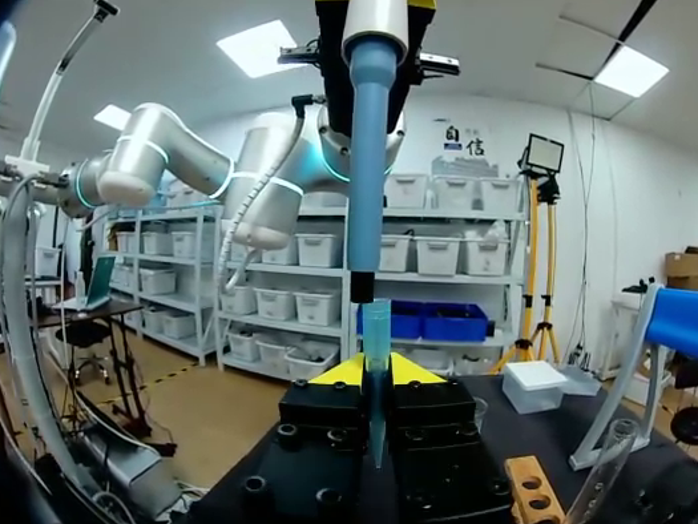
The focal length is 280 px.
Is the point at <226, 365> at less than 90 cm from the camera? no
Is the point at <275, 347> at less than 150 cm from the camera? no
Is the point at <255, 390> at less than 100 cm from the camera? no
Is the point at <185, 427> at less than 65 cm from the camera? no
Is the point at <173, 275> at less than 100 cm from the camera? no
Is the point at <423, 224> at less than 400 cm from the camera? yes
